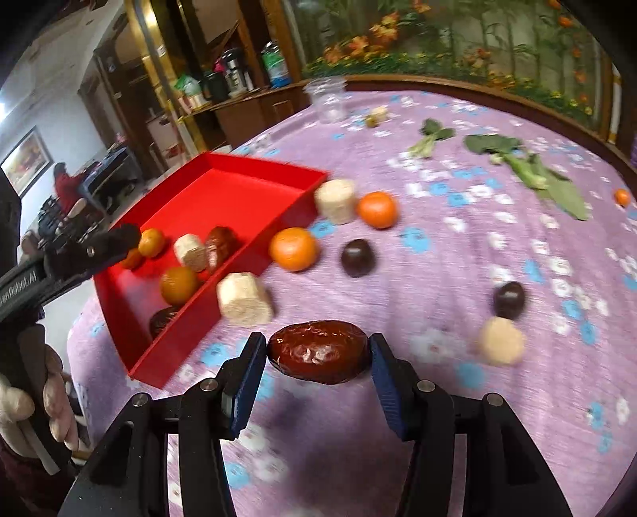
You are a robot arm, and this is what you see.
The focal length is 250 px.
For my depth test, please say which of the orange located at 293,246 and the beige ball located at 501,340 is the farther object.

The orange.

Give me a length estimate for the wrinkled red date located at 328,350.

5 cm.

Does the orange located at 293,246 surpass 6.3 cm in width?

No.

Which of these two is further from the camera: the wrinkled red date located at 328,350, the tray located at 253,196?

The tray.

